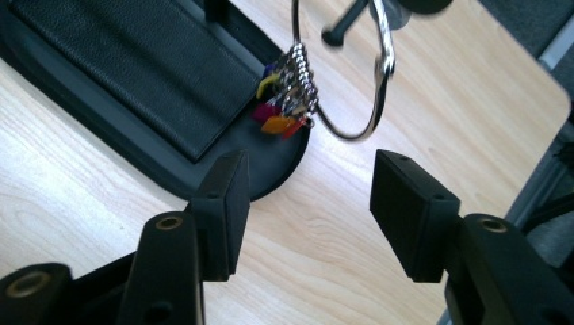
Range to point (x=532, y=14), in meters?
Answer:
I'd say 1.162 m.
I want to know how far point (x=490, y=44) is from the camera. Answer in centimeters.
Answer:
Around 33.7 cm.
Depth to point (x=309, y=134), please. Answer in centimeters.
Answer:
The depth is 26.8 cm.
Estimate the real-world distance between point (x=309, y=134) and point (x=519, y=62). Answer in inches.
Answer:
Straight line: 11.1 in.
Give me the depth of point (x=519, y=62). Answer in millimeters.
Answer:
345 mm, roughly.
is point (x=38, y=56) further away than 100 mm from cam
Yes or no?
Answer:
yes
